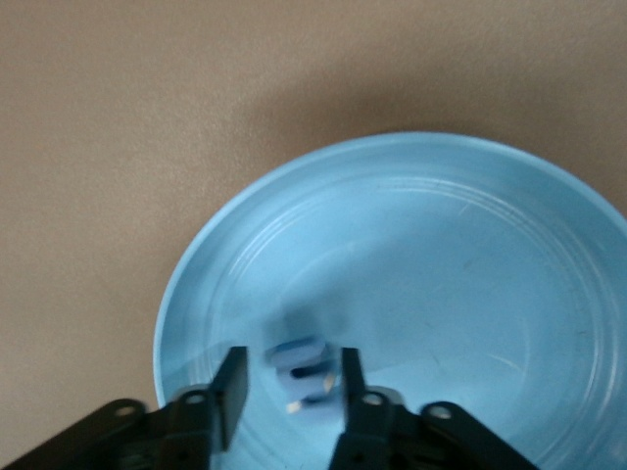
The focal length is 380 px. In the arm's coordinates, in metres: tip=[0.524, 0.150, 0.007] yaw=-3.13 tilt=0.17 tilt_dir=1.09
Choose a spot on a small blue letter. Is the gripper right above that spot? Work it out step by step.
Small blue letter: at (302, 372)
Going straight down, the gripper lands at: (293, 378)
Error right in the picture ≈ 0.004 m
Error up in the picture ≈ 0.002 m
Picture right, in the arm's axes = (cos(yaw), sin(yaw)) = (cos(-3.13), sin(-3.13)) = (-1.000, -0.012)
Picture up, in the arm's axes = (-sin(yaw), cos(yaw)) = (0.012, -1.000)
Move = error right * picture right + error up * picture up = 0.004 * (-1.000, -0.012) + 0.002 * (0.012, -1.000) = (-0.004, -0.002) m
Goal = tip + move = (0.524, 0.150) + (-0.004, -0.002) = (0.520, 0.148) m
Distance to move = sqrt((-0.004)^2 + (-0.002)^2) = 0.004 m
Lined up (within 0.02 m)? 0.004 < 0.02, so yes
